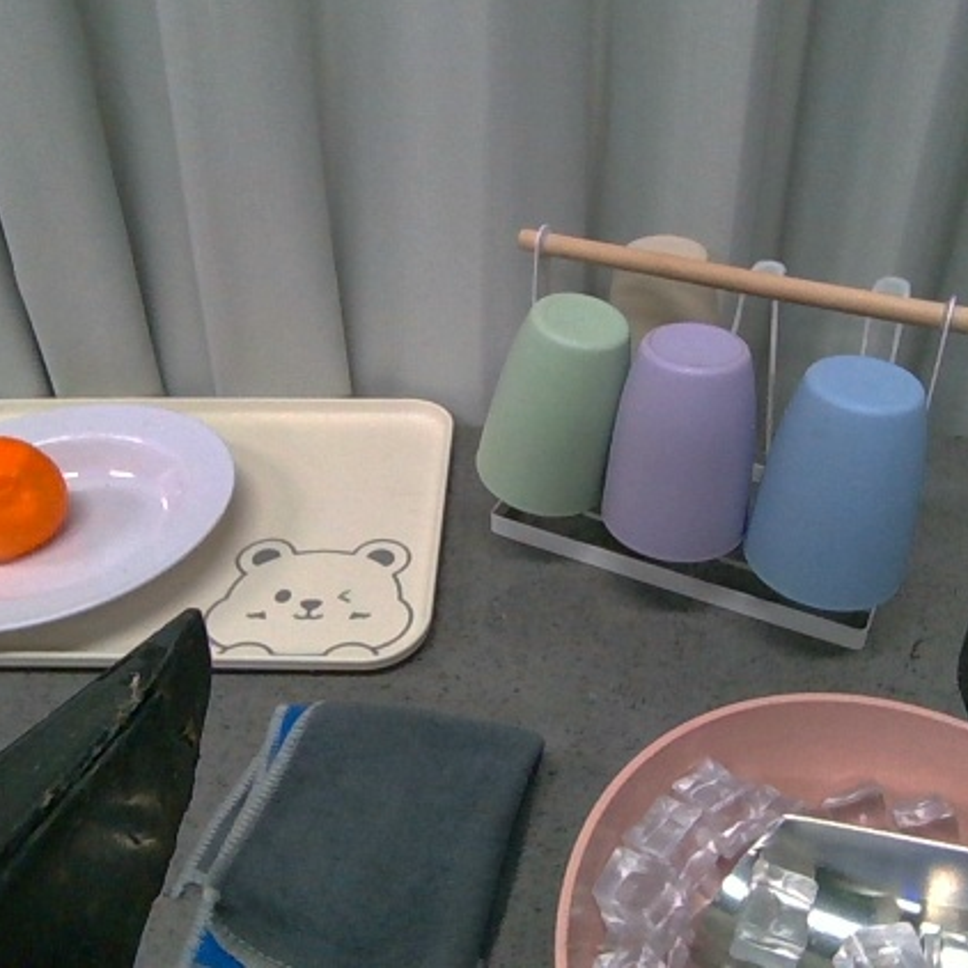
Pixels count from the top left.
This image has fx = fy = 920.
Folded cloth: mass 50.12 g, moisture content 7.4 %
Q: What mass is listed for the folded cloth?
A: The folded cloth's mass is listed as 50.12 g.
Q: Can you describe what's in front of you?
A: On a dark grey surface in front of a pale curtain, I see a cream tray with a bear face holding a plate with an orange fruit, a rack of upside-down pastel cups, a folded grey cloth, and a pink bowl of clear ice-like cubes with a shiny metal scoop-like object.
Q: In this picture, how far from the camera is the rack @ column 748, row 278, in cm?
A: 49
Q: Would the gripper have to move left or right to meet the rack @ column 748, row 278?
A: right
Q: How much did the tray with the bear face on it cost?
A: I can't tell what the tray cost just from looking at it.
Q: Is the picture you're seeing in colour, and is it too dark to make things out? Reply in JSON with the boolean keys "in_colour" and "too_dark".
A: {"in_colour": true, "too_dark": false}
